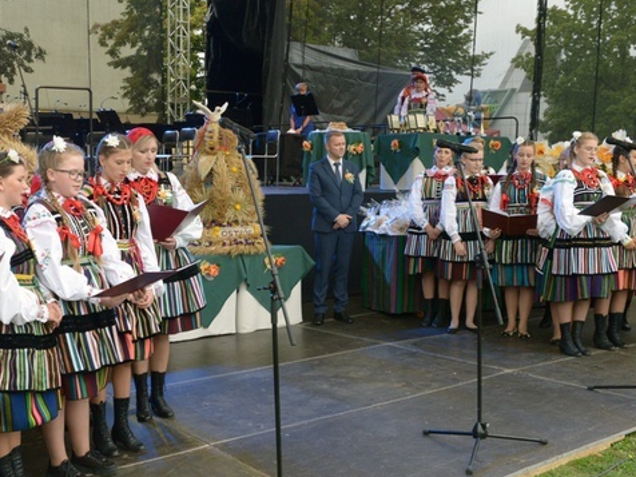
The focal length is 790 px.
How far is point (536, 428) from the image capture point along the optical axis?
455 centimetres

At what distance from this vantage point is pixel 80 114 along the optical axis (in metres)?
13.6

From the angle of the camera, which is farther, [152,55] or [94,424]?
[152,55]

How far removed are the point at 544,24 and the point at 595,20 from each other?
82 centimetres

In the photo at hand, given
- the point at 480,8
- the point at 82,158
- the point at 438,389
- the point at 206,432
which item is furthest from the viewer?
the point at 480,8

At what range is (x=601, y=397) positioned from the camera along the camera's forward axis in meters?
5.19

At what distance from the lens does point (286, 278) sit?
714cm

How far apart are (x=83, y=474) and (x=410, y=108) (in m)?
8.89

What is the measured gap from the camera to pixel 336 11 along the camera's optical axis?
14249mm

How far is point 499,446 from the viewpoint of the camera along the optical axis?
13.8ft

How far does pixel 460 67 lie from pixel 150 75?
579 centimetres

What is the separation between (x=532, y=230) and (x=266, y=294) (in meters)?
2.32

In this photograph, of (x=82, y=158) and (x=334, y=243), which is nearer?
(x=82, y=158)

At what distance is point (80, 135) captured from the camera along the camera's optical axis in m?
11.3

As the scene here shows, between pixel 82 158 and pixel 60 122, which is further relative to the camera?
pixel 60 122

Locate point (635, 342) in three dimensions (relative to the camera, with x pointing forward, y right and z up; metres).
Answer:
(6.87, 2.68, -0.89)

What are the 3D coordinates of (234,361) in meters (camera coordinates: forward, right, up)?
(6.06, -0.65, -0.96)

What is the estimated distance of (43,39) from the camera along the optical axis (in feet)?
45.5

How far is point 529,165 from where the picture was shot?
22.2 feet

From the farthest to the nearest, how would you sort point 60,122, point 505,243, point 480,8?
point 480,8 → point 60,122 → point 505,243

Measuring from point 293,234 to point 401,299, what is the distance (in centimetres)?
144

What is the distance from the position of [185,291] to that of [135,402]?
982 millimetres

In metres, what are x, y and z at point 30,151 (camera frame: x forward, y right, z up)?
(4.53, -1.69, 0.51)
